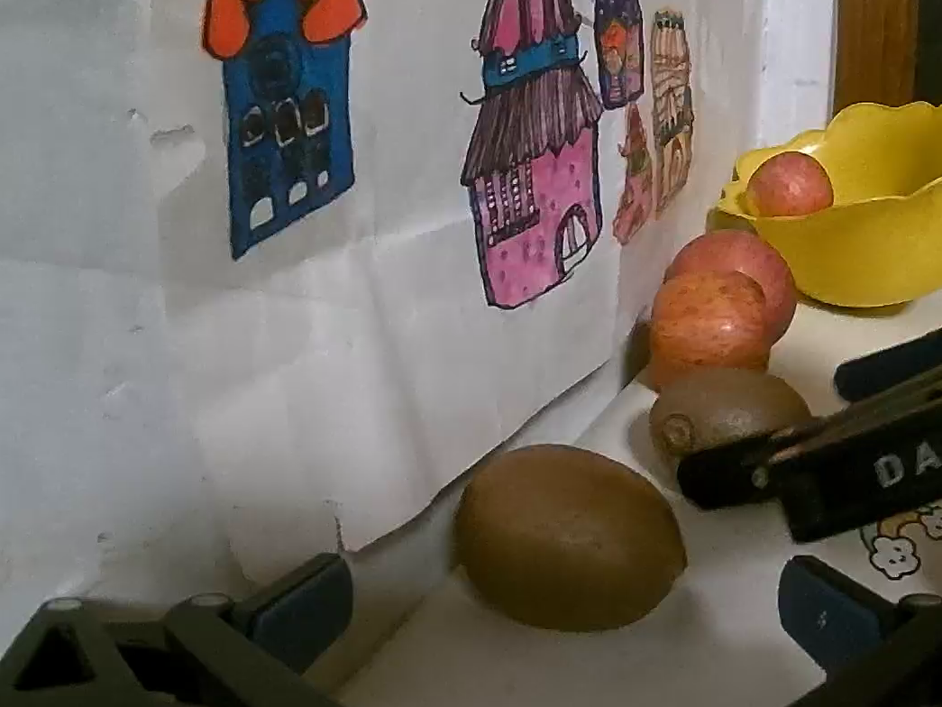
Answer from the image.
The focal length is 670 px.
Q1. need width of the kiwi at pixel (567,539)
No need to be exact. Spell it out.
A1. seven centimetres

Q2. what's the real distance the kiwi at pixel (567,539) to the bowl at pixel (908,222)
No need to be exact. Spell it out.
A2. thirty centimetres

Q3. At what distance from the camera does the bowl at pixel (908,222) appear? No need to be exact. Spell it out.
A3. thirty-five centimetres

